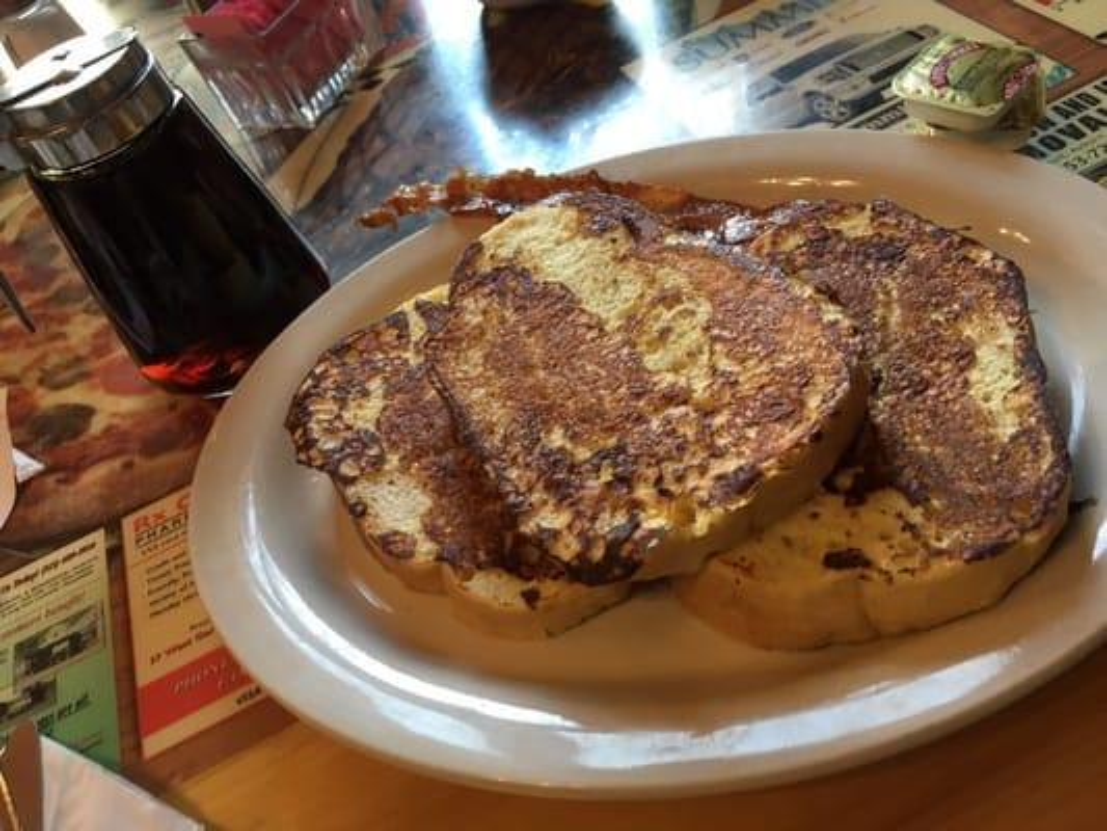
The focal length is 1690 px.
**The butter packet — real length in cm? Tell me briefly.**
I'd say 4.7 cm.

**For a two-finger grasp, how wide is the french toast slice at (914, 447) in cm? Tell me briefly.**
That'd be about 10.5 cm.

**depth from camera for the bacon strip
In cm, please. Tell me briefly.**
About 55.1 cm.

**I need to know which of the butter packet and the french toast slice at (914, 447) is farther from the camera. Tell me briefly.**
I think the butter packet.

